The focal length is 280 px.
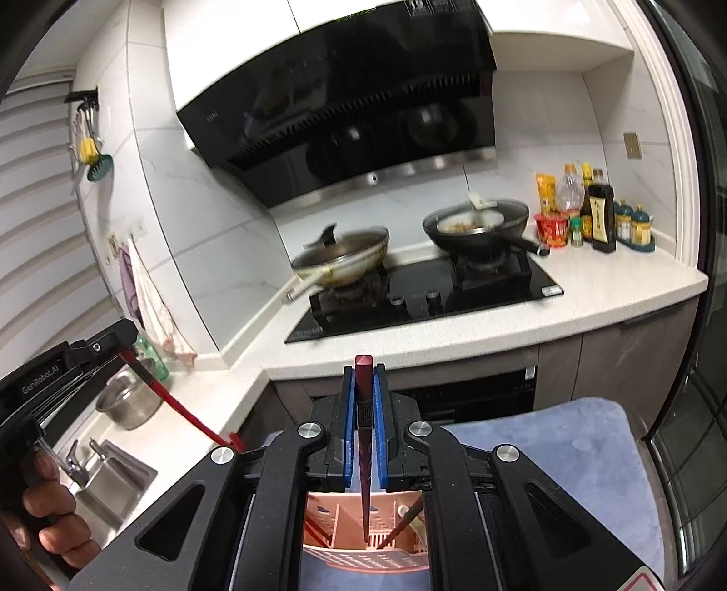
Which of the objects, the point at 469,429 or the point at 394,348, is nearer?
the point at 469,429

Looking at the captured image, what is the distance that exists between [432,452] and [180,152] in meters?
0.958

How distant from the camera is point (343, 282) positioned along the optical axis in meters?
0.799

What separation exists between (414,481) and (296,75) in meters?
0.809

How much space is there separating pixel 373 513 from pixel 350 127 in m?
0.939

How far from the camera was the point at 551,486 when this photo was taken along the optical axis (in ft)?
0.154

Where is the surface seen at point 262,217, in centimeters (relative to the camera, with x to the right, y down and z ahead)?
(-41.5, -35.7, 104.3)

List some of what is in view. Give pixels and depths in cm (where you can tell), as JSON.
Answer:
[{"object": "pink basket", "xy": [364, 553]}, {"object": "maroon chopstick", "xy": [364, 455]}, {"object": "blue mat", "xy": [568, 455], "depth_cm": 29.3}]

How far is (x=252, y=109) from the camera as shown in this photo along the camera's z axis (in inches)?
23.48

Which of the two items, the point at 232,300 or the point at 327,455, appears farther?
the point at 232,300

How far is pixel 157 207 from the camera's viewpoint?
0.561 metres

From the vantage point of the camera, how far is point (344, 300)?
88.1cm

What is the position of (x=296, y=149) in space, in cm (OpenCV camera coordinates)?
(-23.1, -51.8, 81.4)

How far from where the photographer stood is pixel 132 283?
0.634 metres

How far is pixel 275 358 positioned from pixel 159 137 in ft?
2.459

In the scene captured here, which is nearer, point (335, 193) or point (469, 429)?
point (469, 429)

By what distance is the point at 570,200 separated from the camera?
786 millimetres

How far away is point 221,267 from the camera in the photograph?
2.593 feet
